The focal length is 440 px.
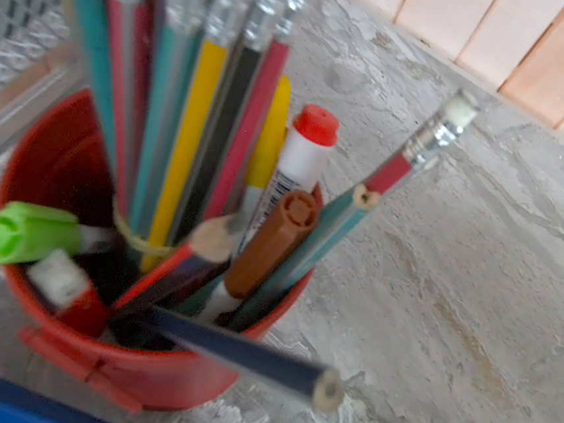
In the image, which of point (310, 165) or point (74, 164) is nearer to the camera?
point (310, 165)

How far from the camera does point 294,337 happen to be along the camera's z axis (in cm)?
24.6

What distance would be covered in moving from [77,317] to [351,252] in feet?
0.582

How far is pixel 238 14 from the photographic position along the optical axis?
94 millimetres

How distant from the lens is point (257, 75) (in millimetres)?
111

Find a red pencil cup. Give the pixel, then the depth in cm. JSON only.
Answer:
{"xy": [136, 360], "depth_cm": 12.0}

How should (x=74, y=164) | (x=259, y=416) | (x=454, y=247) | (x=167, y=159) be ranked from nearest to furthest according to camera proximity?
(x=167, y=159), (x=74, y=164), (x=259, y=416), (x=454, y=247)

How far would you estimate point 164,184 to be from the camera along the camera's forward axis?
133 millimetres

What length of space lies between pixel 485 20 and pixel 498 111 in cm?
7.1

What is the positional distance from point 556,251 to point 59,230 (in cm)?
32.0

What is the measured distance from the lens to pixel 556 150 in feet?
1.159

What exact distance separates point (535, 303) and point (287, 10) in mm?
270

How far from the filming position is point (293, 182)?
0.471 feet

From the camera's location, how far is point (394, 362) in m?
0.249

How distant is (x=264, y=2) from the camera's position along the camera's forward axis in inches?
3.82

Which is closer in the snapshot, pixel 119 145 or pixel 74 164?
pixel 119 145

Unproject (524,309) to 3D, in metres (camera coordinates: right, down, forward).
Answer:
(0.165, 0.062, 0.281)

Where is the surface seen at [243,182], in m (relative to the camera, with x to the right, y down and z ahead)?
(-0.012, -0.009, 0.150)
